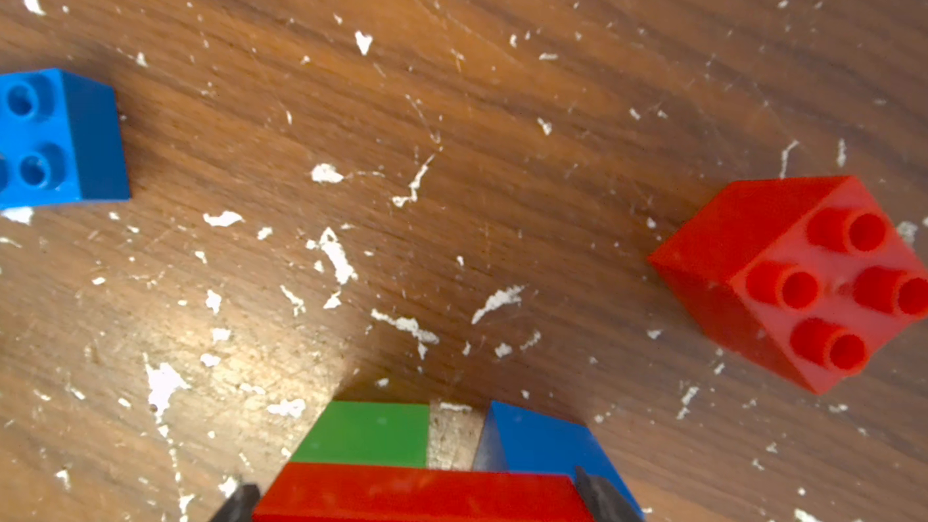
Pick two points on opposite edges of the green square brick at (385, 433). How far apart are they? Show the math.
Actual size ≈ 3.0 cm
Endpoints: (310, 430), (428, 436)
Apparent size = sqrt((428 - 310)^2 + (436 - 430)^2) = 118 px
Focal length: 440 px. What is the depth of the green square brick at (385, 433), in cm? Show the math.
Distance = focal length * actual size / apparent size = 440 * 3.0 / 118 = 11.2 cm
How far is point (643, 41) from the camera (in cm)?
12.2
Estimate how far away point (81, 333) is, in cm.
13.9
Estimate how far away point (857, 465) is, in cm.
13.4
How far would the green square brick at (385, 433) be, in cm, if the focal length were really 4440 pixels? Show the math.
Distance = focal length * actual size / apparent size = 4440 * 3.0 / 118 = 112.9 cm
